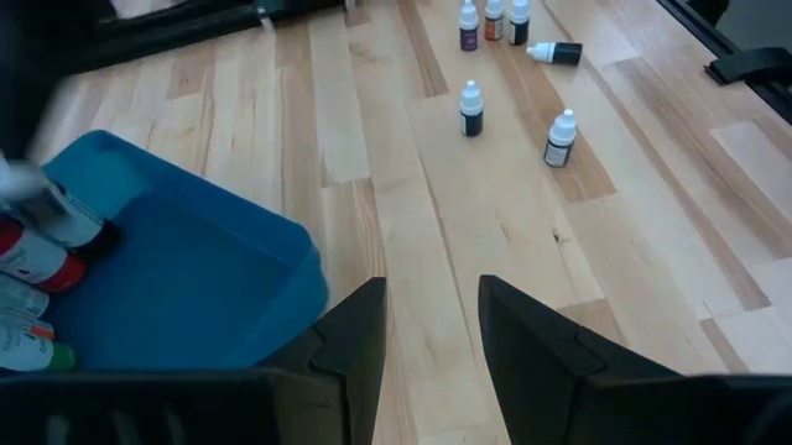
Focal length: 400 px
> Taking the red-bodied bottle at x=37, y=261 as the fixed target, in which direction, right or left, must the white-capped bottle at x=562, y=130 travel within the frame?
left
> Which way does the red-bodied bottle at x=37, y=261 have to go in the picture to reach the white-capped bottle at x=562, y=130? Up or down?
up
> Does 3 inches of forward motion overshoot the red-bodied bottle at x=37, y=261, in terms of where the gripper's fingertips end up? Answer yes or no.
no
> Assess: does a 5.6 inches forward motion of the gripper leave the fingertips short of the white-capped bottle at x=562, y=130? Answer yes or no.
yes
